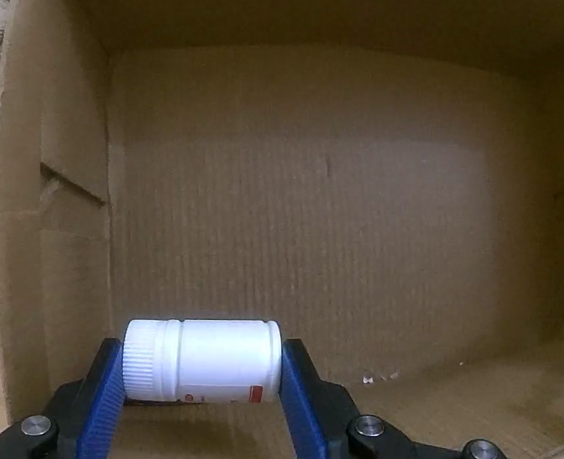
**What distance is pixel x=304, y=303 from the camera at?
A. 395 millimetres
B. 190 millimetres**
B

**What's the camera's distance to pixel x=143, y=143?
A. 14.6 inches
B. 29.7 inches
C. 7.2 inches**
C

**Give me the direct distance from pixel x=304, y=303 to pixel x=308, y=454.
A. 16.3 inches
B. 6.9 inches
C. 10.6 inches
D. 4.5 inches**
D

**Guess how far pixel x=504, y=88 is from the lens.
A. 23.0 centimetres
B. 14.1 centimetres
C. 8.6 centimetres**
A

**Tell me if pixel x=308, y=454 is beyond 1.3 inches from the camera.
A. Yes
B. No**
A

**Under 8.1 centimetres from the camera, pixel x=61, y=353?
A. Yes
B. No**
B

